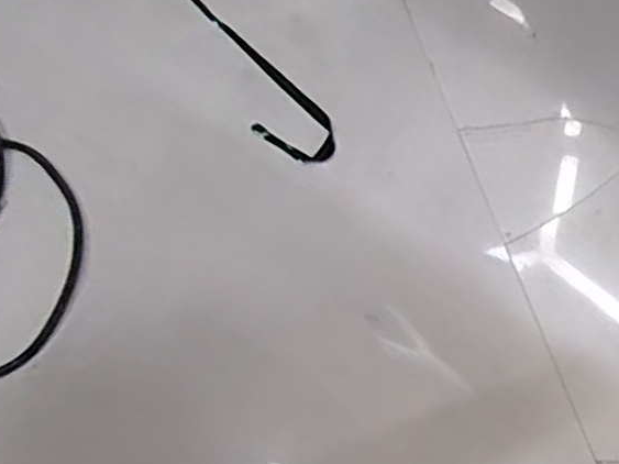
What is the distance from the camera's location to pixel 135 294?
635 mm

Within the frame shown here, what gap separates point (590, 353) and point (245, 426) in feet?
0.846

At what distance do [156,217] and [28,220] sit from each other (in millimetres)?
93

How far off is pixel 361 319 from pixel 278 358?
0.224 feet

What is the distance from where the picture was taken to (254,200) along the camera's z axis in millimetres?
655

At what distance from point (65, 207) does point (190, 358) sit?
0.536ft

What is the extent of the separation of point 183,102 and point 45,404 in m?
0.267

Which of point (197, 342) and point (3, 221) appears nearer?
point (197, 342)

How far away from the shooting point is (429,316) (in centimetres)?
58.1

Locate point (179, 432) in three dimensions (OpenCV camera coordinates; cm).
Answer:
(-9.1, 14.6, 58.1)

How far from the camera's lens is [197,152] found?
686 millimetres

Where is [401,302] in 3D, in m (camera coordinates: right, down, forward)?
(0.071, 0.055, 0.589)

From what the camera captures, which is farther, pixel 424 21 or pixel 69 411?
pixel 424 21

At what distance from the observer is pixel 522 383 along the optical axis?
538 mm

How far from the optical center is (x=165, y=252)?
0.653m

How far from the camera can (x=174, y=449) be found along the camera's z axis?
0.577 metres

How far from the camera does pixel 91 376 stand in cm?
60.7

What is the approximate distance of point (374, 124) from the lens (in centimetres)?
65.8

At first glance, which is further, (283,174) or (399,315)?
(283,174)

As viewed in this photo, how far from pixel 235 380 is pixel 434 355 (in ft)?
0.489

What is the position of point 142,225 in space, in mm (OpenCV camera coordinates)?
(-130, -3, 669)
